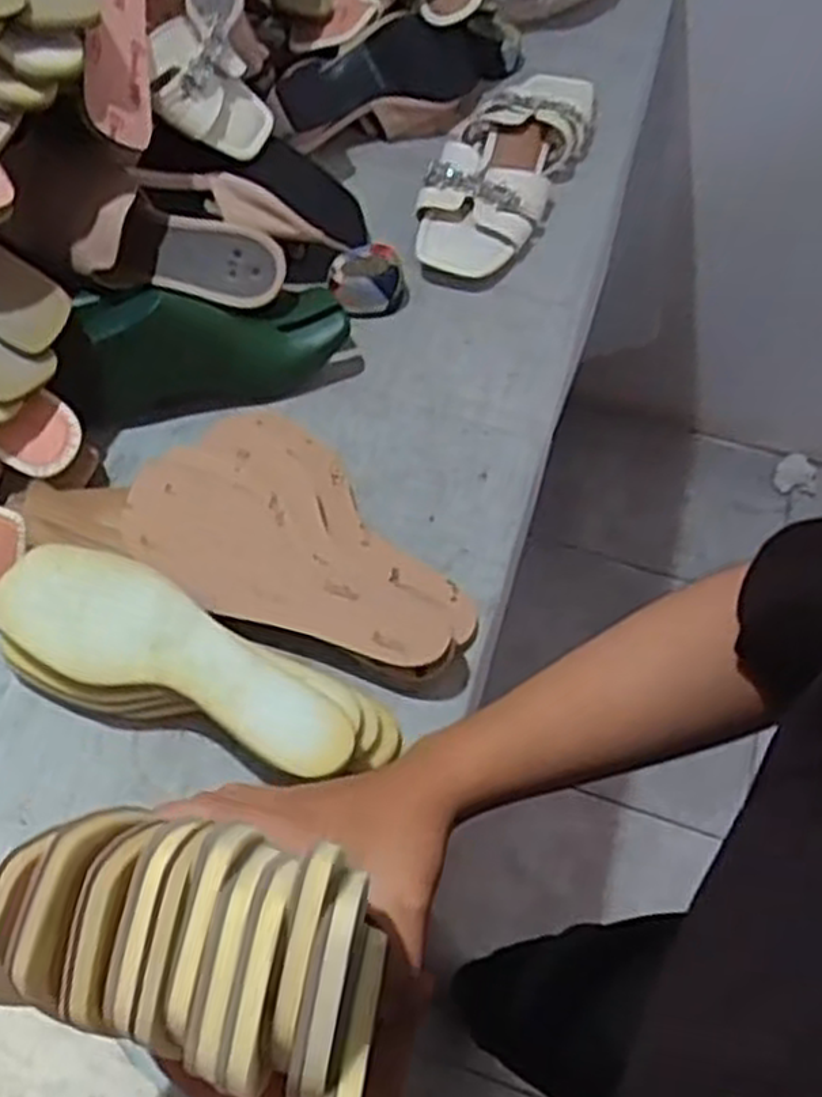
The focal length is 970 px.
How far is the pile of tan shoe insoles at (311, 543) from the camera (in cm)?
66.2
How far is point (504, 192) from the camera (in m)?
0.84
